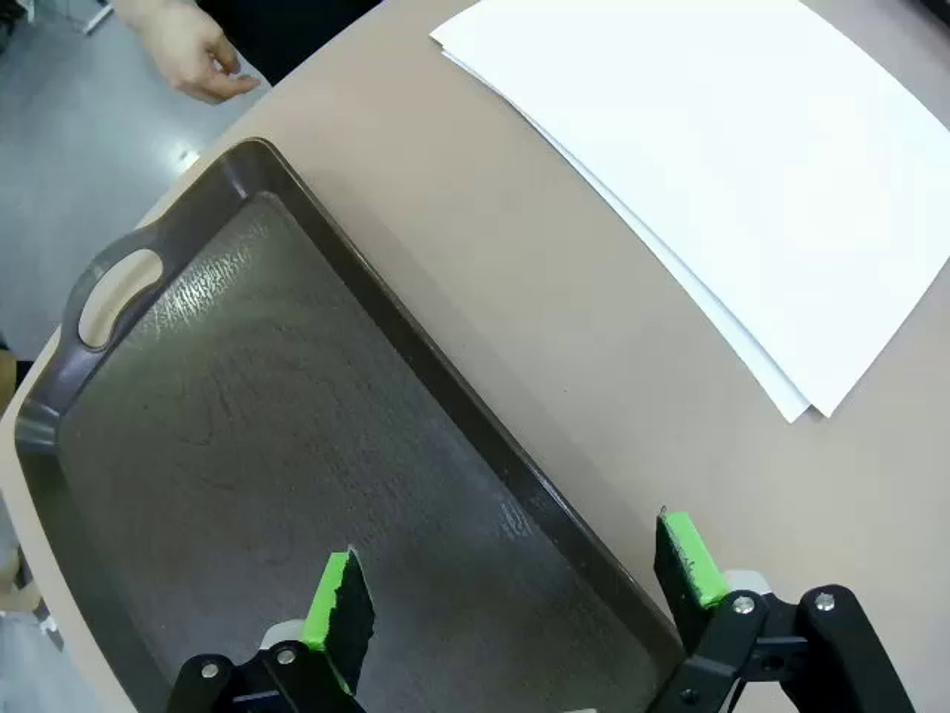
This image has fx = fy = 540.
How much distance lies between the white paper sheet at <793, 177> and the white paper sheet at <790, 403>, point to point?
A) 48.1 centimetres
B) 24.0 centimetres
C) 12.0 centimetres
C
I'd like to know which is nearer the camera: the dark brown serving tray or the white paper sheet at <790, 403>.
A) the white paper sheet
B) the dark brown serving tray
A
